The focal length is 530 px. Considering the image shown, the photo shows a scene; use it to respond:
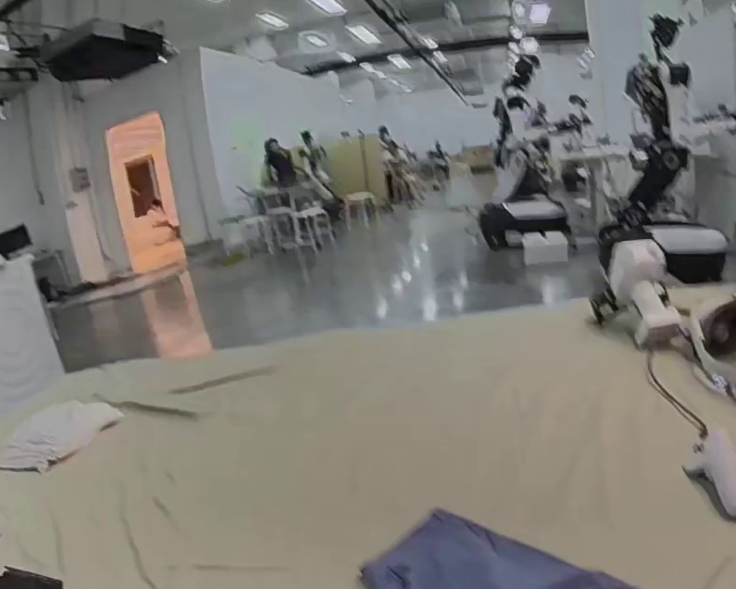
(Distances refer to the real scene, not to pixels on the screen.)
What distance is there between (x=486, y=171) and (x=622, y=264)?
22.821ft

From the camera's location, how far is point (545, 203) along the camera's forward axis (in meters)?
4.093

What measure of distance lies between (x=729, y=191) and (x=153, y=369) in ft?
12.454

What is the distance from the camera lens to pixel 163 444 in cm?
86.0

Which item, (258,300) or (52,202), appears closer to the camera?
(258,300)

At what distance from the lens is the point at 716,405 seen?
60.6 centimetres

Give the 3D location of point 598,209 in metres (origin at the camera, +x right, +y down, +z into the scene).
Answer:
(1.855, -0.752, 4.037)

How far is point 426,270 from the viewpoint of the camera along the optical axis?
404.5cm

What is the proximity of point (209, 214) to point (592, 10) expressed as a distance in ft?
18.975

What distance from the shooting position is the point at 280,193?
23.567ft

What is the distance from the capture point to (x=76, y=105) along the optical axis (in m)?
7.500

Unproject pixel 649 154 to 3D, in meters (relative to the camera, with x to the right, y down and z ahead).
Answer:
(1.457, -0.814, 2.509)

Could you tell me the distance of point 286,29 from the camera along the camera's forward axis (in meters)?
7.745

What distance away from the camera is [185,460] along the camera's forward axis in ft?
2.568

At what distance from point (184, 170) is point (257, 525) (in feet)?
25.727

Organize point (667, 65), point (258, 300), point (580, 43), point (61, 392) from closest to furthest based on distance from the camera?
point (61, 392)
point (667, 65)
point (258, 300)
point (580, 43)

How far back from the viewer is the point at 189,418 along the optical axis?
0.947 m

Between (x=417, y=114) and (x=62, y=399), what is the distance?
7317mm

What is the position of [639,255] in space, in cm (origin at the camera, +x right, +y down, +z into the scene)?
(48.8, -8.6, 87.4)

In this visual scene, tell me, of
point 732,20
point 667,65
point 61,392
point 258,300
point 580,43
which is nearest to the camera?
point 61,392

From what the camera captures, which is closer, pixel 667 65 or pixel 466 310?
pixel 667 65

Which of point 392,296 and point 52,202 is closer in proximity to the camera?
point 392,296

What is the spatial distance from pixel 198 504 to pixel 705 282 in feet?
8.874
